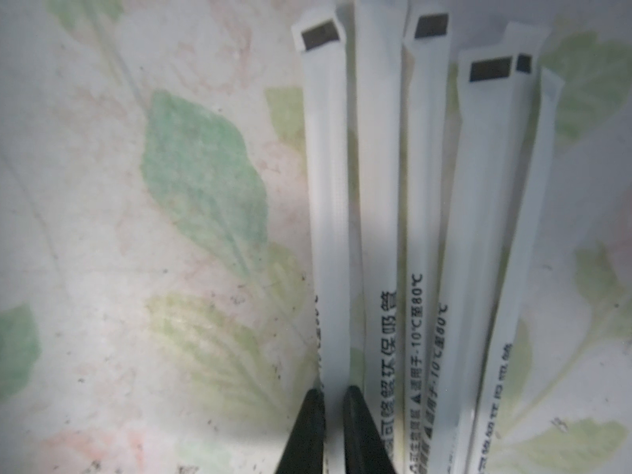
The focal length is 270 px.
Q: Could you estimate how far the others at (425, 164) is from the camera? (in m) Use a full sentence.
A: The others at (425, 164) lies at roughly 0.080 m from the camera.
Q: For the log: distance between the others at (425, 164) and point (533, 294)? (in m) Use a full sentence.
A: A string stretched from the others at (425, 164) to point (533, 294) would measure 0.063 m.
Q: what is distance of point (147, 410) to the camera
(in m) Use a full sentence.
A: From where the picture was taken, point (147, 410) is about 0.091 m away.
